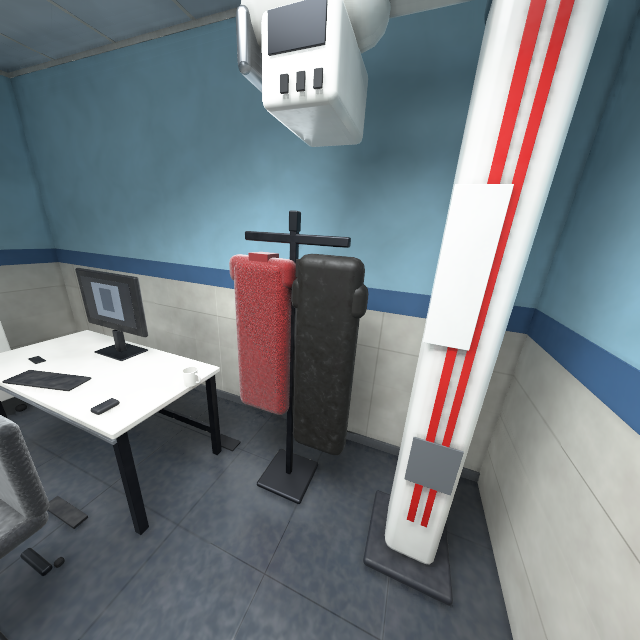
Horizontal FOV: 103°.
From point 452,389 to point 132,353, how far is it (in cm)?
209.6

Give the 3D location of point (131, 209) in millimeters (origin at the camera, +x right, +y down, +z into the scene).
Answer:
(-1778, -1043, 2386)

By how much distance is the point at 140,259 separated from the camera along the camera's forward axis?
8.279 feet

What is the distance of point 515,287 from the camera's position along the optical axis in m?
0.85

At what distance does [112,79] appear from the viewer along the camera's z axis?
6.769 feet

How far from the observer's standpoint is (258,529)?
149.9 cm

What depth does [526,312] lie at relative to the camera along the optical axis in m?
1.48

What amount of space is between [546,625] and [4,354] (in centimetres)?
331.0

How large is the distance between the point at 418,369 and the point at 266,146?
176.6 cm

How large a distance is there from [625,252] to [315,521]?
196.6 centimetres

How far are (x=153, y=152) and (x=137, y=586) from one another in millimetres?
2887

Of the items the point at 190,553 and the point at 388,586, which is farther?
the point at 190,553

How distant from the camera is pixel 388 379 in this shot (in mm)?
1924

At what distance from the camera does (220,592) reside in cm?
123.0

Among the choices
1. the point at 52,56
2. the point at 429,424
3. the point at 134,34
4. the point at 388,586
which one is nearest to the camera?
the point at 429,424

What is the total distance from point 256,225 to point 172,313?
53.61 inches

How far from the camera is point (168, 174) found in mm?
2125

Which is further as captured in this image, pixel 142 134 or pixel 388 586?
pixel 142 134

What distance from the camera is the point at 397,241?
5.355 ft

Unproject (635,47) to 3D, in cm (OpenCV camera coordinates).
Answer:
(128.4, -110.9, 103.0)

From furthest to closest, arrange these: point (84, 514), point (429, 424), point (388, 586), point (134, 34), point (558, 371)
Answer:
point (134, 34), point (84, 514), point (388, 586), point (558, 371), point (429, 424)

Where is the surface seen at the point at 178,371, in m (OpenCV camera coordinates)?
(-0.950, 0.346, 1.698)

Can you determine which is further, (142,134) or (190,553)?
(142,134)
